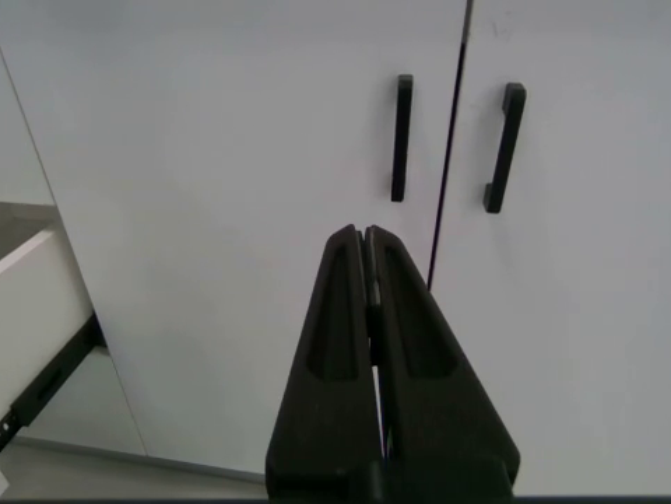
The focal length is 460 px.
So how far away from us is the surface at (639, 438) in this picture? Give it in metres.
Answer:
0.598
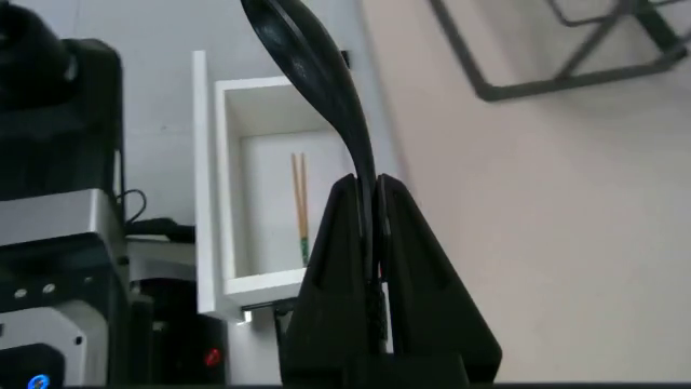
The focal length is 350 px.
So how far away from us is the open drawer at (211, 195) in this picture? Give it in metres.
Answer:
0.443
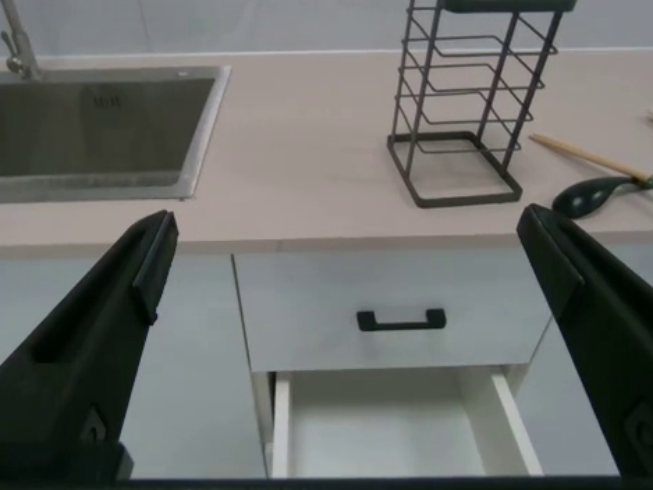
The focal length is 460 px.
So how far away from us is the surface at (322, 280) in this picture? Give it in metres.
Answer:
0.489
